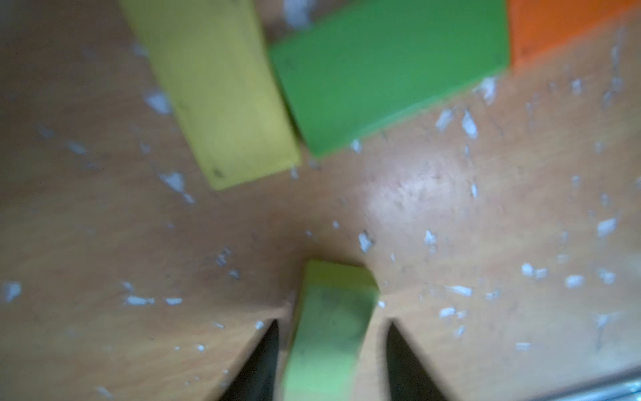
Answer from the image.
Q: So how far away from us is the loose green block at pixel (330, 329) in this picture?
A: 8.4 centimetres
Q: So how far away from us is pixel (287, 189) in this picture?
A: 8.4 centimetres
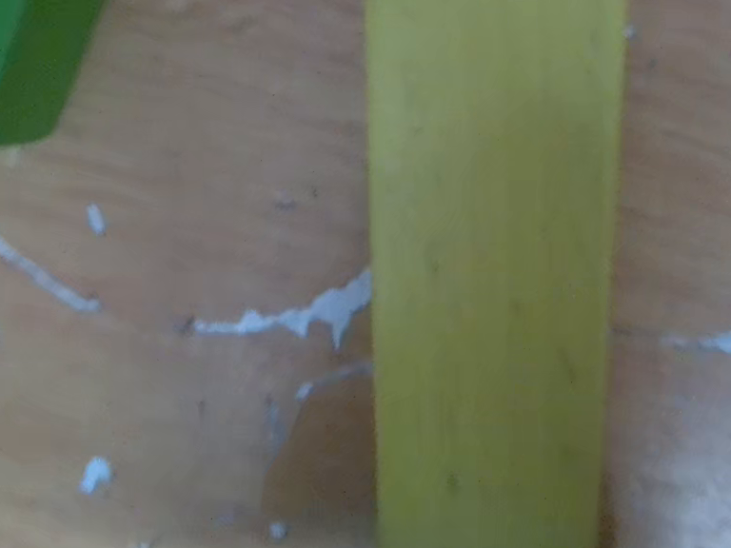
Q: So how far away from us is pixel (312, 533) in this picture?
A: 10.4 centimetres
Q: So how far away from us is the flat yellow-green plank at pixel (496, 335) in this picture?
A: 7.5 centimetres
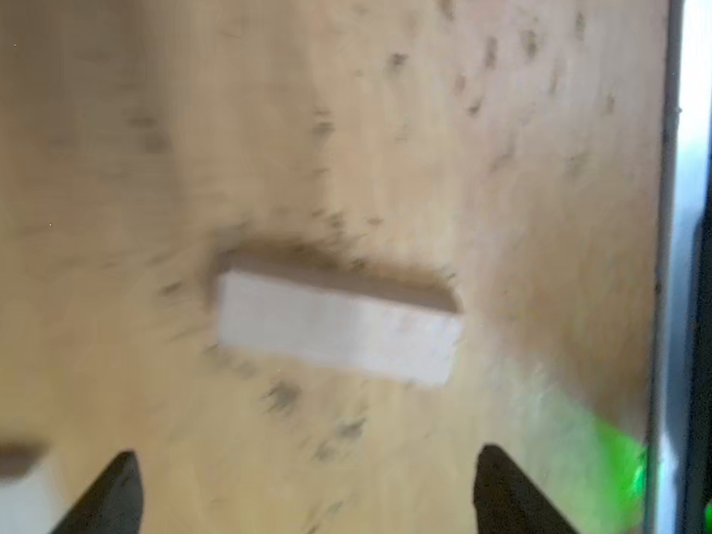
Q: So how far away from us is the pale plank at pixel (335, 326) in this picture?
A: 15.5 centimetres
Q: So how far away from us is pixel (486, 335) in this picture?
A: 17.4 centimetres
